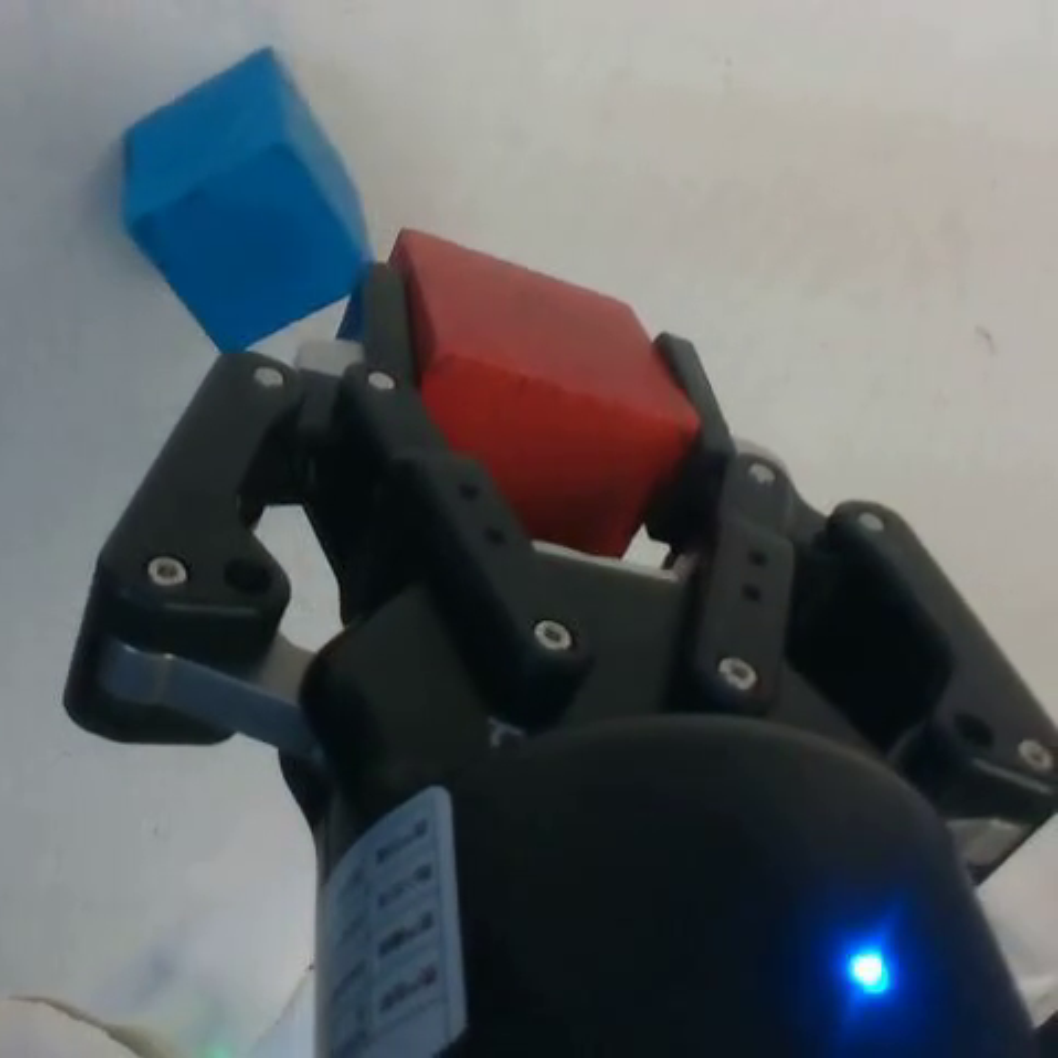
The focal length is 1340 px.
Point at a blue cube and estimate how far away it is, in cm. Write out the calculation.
Pixel: (241, 204)
Opposite edges: (178, 100), (305, 315)
Size in the image = √((305 - 178)² + (315 - 100)²) = 250 px
True size ≈ 6.8 cm
Depth = focal length × true size / size in the image = 1340 × 6.8 / 250 = 36.4 cm
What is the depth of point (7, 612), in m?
0.509
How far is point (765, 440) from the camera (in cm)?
48.6
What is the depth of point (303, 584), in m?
0.514
